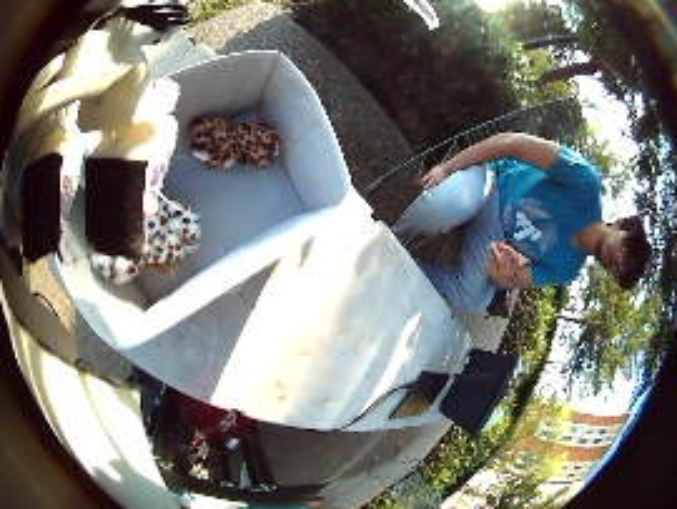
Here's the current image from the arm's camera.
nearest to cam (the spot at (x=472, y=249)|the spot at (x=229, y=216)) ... spot at (x=229, y=216)
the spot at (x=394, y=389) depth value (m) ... 0.578
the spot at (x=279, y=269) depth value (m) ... 0.349
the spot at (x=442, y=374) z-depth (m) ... 0.608
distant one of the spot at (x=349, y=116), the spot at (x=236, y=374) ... spot at (x=349, y=116)
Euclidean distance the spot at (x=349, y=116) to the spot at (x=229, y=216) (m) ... 1.012
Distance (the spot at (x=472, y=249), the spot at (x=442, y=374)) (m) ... 0.516
